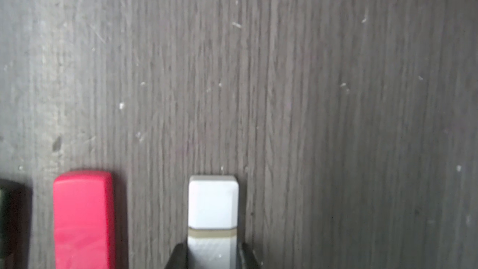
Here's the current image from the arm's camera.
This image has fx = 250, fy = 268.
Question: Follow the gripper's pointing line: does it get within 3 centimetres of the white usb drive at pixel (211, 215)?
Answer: Yes

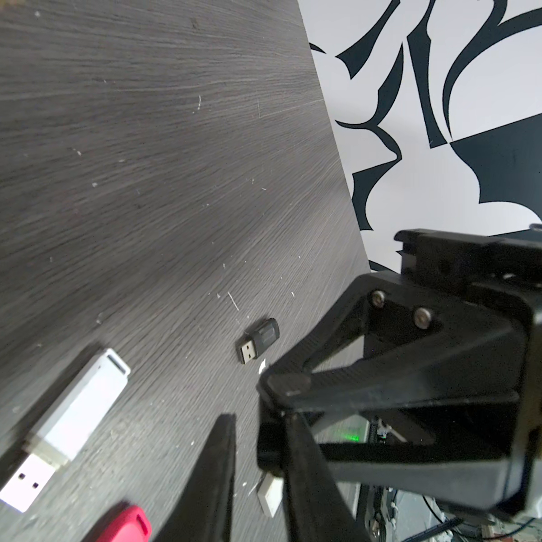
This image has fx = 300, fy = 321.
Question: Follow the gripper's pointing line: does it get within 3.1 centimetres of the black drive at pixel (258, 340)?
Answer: No

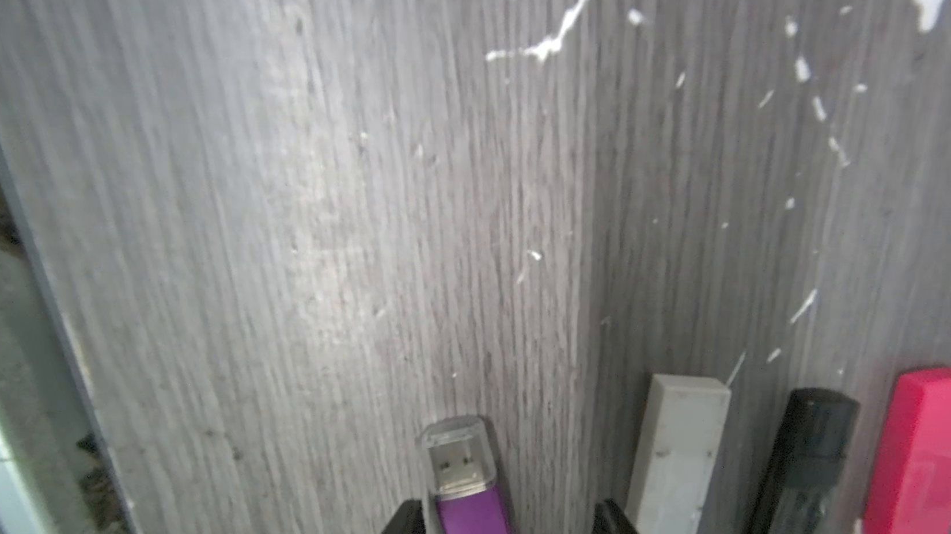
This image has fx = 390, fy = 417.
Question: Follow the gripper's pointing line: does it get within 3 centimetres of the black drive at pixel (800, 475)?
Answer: No

